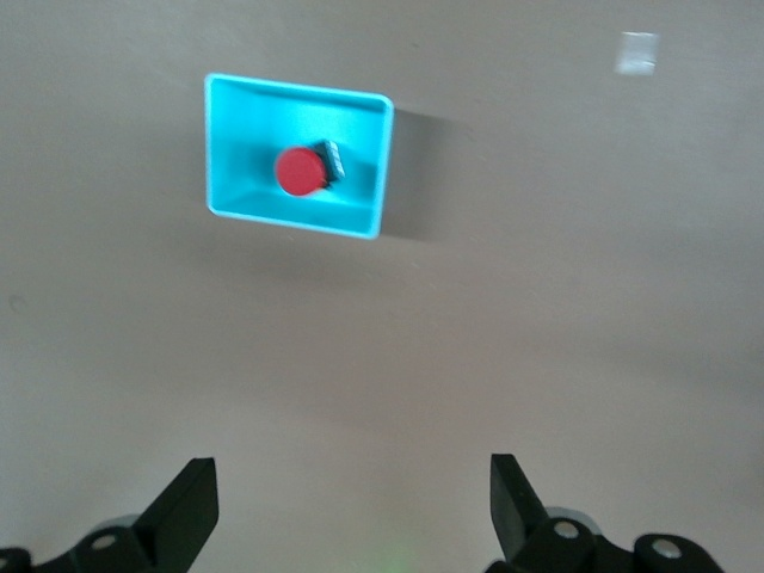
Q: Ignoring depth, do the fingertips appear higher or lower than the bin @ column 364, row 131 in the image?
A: lower
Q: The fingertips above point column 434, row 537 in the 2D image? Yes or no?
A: yes
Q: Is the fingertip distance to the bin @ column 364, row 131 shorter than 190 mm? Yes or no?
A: no
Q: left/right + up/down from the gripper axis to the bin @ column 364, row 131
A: left by 9 mm and up by 181 mm
